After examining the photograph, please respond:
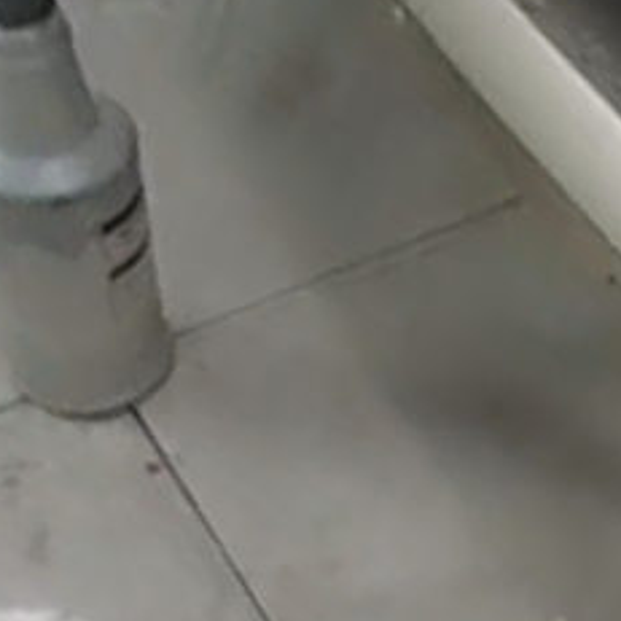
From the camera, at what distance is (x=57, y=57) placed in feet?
2.572

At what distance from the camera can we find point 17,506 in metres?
0.869

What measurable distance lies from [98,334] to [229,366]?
7.8 cm

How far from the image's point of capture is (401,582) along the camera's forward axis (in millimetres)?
769

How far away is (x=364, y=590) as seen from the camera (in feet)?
2.557

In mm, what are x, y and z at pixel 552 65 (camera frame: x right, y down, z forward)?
(87, -88, 593)

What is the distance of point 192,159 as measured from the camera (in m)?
0.855

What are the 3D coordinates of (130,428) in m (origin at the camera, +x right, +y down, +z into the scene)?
(-0.099, 0.066, 0.918)

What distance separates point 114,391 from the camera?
910 mm

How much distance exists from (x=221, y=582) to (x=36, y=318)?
17.7 cm

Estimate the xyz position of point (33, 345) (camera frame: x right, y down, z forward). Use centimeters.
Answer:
(-14.9, 2.0, 90.6)

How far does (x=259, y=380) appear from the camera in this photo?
0.918 m

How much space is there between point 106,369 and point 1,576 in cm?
12.7

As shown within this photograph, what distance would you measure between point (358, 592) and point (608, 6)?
32.1 centimetres

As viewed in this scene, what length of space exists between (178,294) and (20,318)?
86 millimetres

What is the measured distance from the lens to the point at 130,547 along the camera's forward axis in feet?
2.755

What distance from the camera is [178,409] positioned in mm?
916

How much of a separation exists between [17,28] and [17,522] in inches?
10.33
